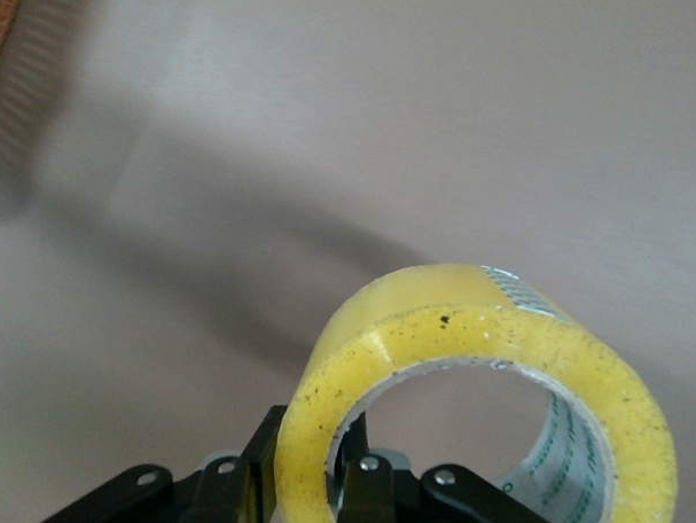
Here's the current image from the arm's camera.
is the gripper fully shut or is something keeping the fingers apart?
Not fully shut, closed on the tape roll's wall
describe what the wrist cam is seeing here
Black gripper fingers are holding a roll of yellowish packing tape by its rim over a plain greyish surface with soft shadows, and a blurry brown ridged object is partly visible in the top-left corner.
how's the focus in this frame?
Foreground fairly sharp, top-left corner blurry
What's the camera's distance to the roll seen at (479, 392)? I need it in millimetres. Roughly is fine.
304
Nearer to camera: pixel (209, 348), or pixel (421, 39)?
pixel (421, 39)
